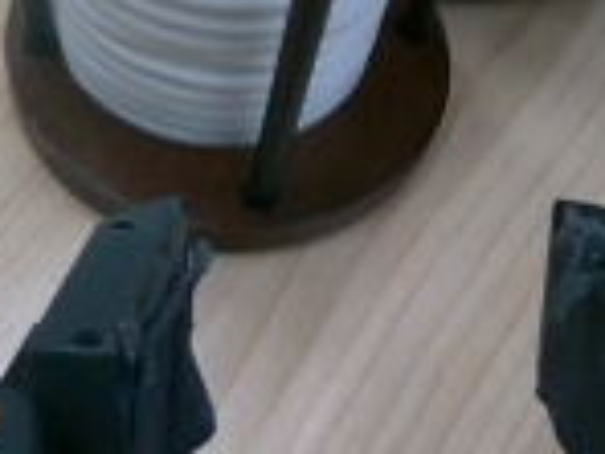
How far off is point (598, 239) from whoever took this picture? approximately 9.4 cm
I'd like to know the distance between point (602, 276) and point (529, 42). approximately 16.7 cm
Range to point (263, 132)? approximately 16.9 cm
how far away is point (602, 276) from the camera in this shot approximately 9.1 cm
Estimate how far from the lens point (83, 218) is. approximately 19.9 cm
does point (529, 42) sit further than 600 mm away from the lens no
